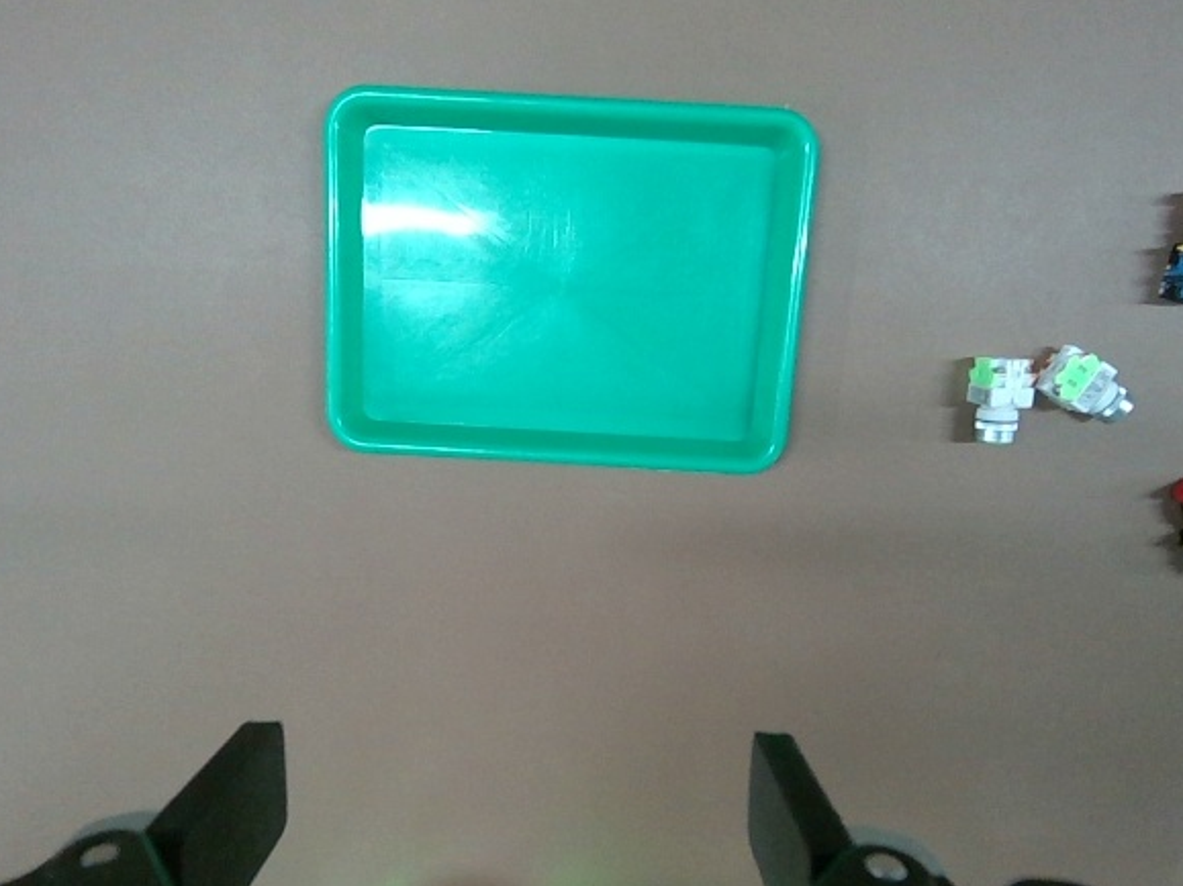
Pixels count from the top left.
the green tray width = 333 mm.
